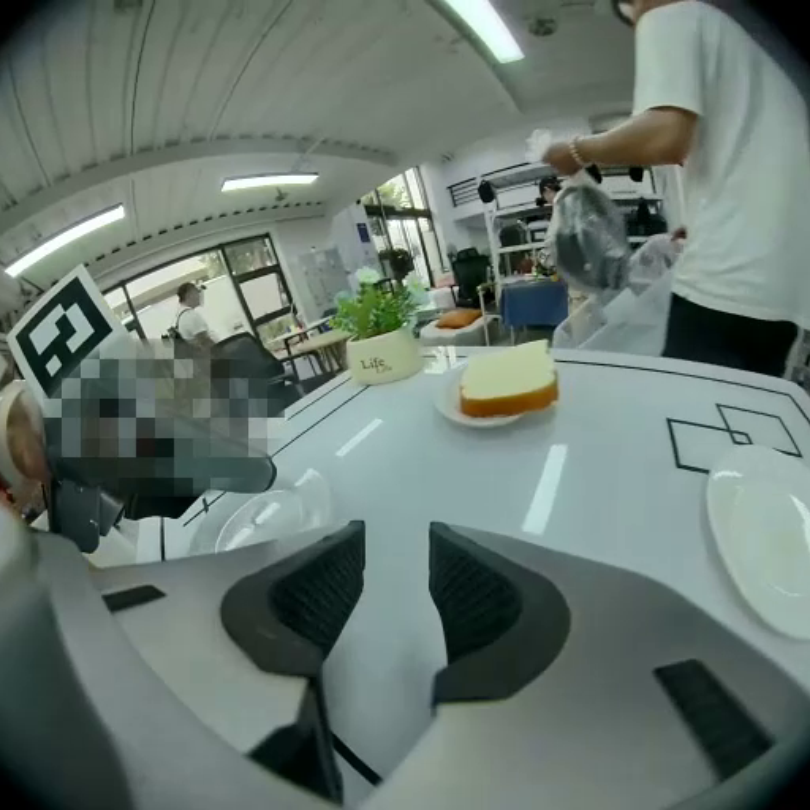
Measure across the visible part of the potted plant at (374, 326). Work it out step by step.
Real size ~ 15.4 cm
Opposite edges: (370, 284), (381, 381)
Apparent size = sqrt((381 - 370)**2 + (381 - 284)**2) = 98 px
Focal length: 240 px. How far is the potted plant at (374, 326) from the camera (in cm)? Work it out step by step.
Depth = focal length * real size / apparent size = 240 * 15.4 / 98 = 37.7 cm
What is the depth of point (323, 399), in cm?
41.4
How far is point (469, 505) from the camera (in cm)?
16.2
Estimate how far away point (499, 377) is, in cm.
23.6
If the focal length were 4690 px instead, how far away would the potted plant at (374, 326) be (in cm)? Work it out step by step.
Depth = focal length * real size / apparent size = 4690 * 15.4 / 98 = 737.0 cm
